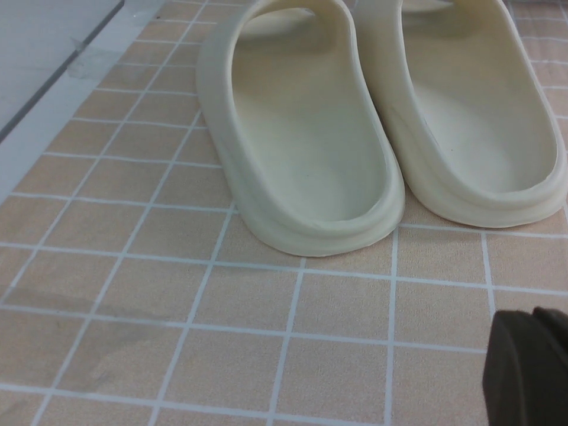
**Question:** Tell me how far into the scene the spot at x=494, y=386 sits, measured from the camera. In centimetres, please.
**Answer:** I'd say 10.7 cm.

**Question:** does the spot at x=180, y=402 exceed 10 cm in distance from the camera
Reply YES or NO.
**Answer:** YES

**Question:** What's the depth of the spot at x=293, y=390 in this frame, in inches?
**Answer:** I'd say 9.0 in.

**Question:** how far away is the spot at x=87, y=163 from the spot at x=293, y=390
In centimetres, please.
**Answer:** About 21.2 cm, straight-line.

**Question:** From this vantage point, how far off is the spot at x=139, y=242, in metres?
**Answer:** Estimated at 0.301 m.

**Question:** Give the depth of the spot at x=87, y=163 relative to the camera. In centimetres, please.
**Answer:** Close to 35.7 cm.

